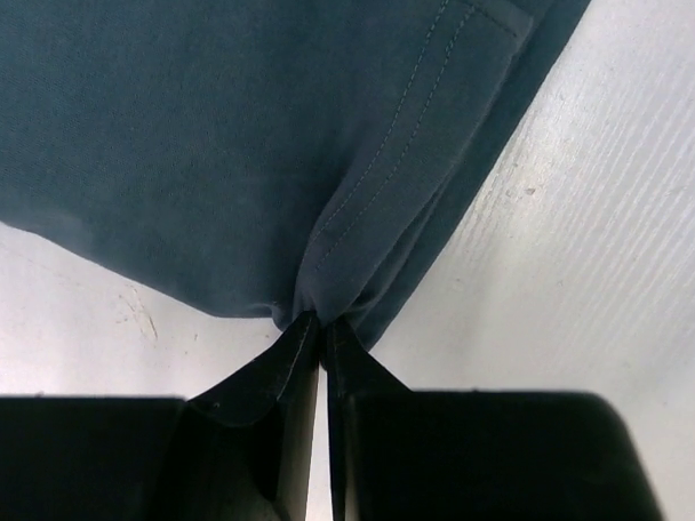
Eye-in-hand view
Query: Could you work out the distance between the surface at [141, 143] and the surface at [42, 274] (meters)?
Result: 0.065 meters
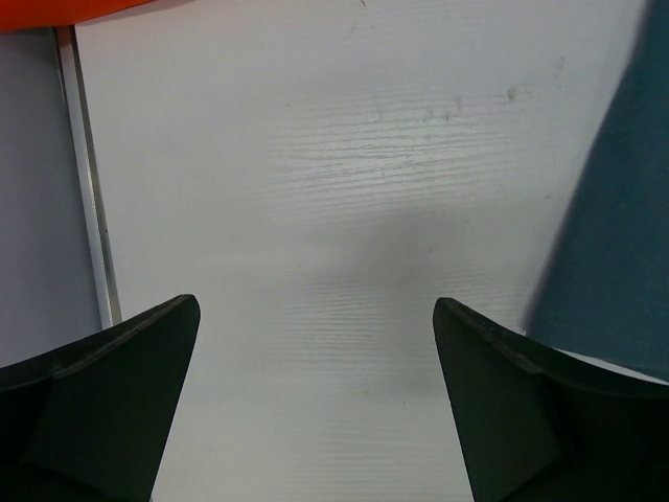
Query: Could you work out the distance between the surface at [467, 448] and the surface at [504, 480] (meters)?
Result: 0.023 meters
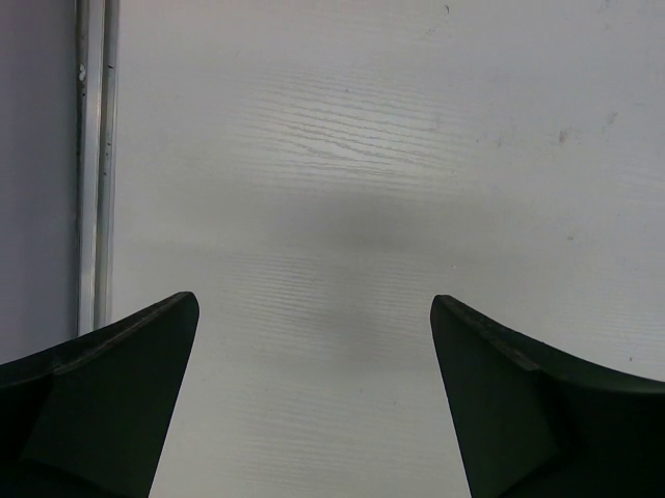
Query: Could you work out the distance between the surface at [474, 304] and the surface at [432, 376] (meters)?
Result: 0.056 meters
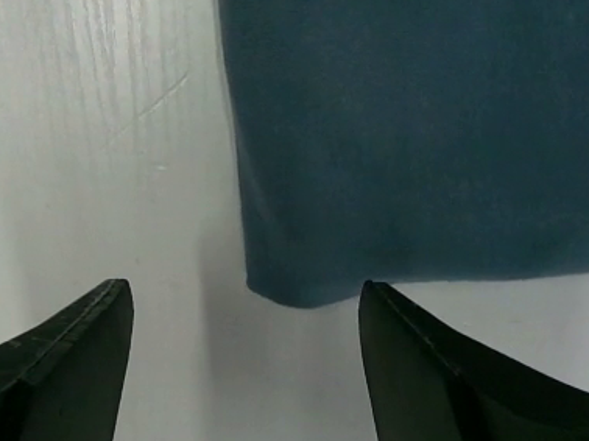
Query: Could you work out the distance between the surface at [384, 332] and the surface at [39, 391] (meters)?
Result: 0.067 meters
